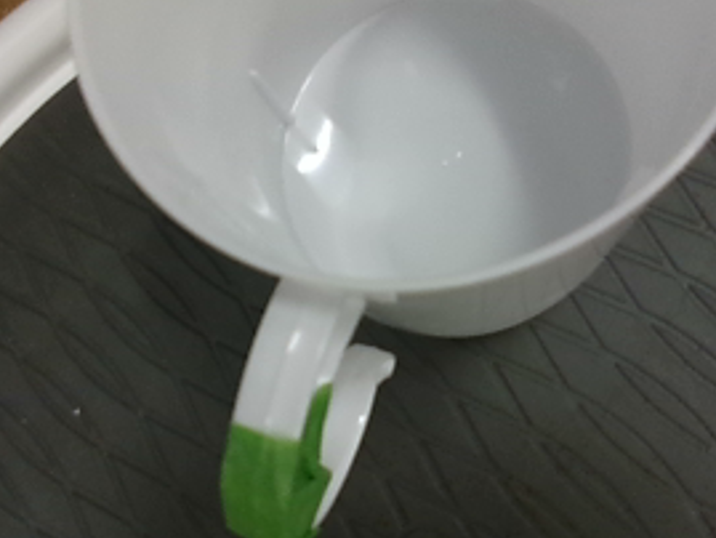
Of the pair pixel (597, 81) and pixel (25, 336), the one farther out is pixel (25, 336).
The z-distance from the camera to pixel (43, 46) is 17.6 cm.
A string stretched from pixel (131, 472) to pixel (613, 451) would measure 9.2 cm.
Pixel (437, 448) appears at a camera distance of 15.1 cm.
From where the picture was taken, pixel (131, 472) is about 16.1 cm away.
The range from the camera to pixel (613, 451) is 14.5 cm.
